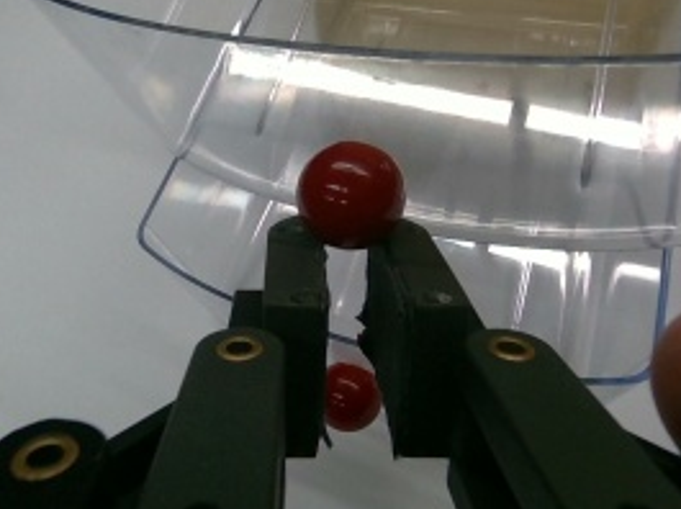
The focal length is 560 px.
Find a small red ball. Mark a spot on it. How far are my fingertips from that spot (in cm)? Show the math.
Where the fingertips would meet: at (340, 268), depth ≈ 11.2 cm
Small red ball: at (353, 397), depth ≈ 12.2 cm
Ahead = object depth - fingertip depth = 12.2 - 11.2 = 1.0 cm
Right of the fingertips ≈ 0.4 cm
Down from the fingertips ≈ 2.9 cm
Straight-line distance = √(ahead² + right² + down²) = √(1.0² + 0.4² + 2.9²) = 3.1 cm
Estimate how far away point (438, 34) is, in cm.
25.1
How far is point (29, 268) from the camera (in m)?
0.225
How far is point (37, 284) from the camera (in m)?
0.219
